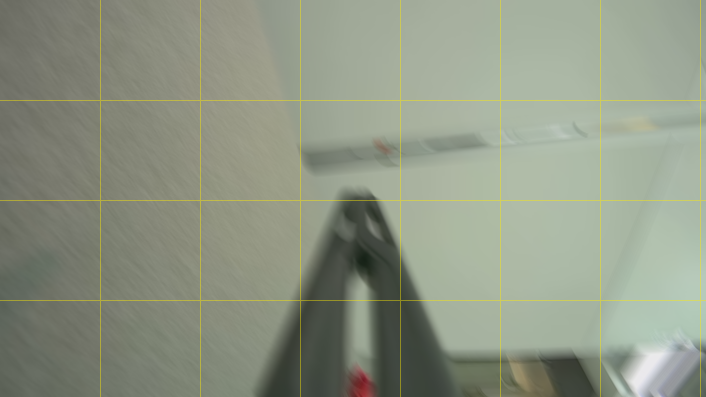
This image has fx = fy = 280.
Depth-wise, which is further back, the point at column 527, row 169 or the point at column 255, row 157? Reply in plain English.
I think the point at column 527, row 169.
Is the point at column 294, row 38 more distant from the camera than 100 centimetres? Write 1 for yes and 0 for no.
0
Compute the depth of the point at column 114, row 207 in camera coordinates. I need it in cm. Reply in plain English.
Its depth is about 15 centimetres.
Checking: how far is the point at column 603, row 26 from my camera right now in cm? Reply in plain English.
54 centimetres or so.
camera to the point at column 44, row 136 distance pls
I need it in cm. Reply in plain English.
I'd estimate 12 centimetres.
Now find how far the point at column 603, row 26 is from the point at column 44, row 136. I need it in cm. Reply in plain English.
roughly 85 centimetres
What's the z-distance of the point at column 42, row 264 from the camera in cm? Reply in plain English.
Around 12 centimetres.
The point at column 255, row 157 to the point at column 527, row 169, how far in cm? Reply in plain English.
Estimated: 71 centimetres.
